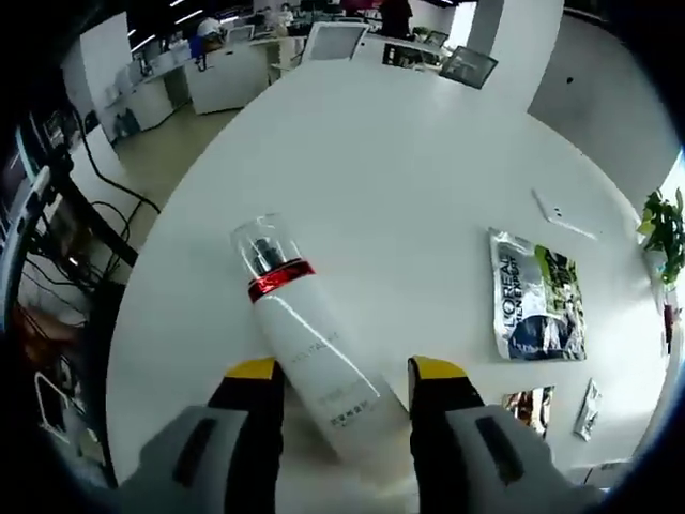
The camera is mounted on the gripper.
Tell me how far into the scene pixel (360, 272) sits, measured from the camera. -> The camera sees pixel (360, 272) at a depth of 15.3 centimeters.
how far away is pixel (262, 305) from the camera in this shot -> The z-distance from the camera to pixel (262, 305) is 10.4 centimeters.
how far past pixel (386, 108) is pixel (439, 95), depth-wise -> In this image, pixel (439, 95) is behind pixel (386, 108) by roughly 7.4 centimeters.
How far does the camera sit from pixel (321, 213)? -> The distance from the camera to pixel (321, 213) is 17.7 centimeters.
